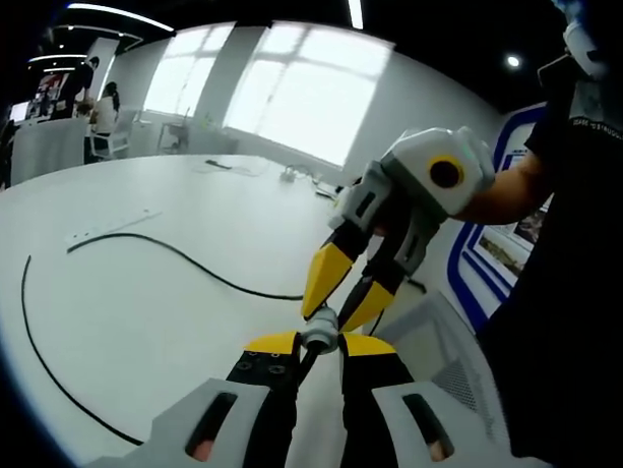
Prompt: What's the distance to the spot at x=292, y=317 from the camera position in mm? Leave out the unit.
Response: 363

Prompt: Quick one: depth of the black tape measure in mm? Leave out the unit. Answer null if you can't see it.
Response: null

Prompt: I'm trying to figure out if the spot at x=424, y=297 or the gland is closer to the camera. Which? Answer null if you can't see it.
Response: gland

